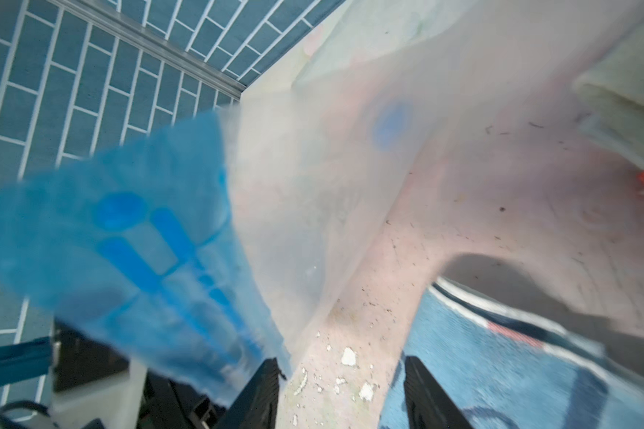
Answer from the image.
How far forward of the tool tip is the blue towel near (532, 381), along the tool axis? 2.7 cm or so.
Is the blue towel near (532, 381) to the gripper's left or to its right? That's right.
Up-down offset from the TCP line to the blue towel near (532, 381), per the wrist camera? Estimate: 4.7 cm down.
